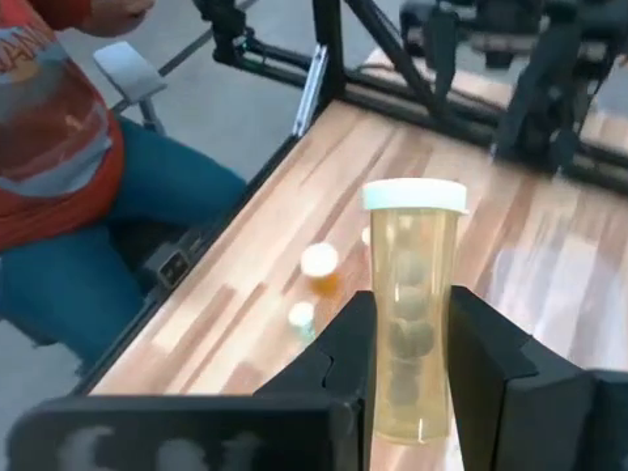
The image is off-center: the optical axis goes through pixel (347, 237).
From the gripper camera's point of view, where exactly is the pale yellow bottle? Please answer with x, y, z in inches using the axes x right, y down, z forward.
(0.6, -0.3, 3.8)

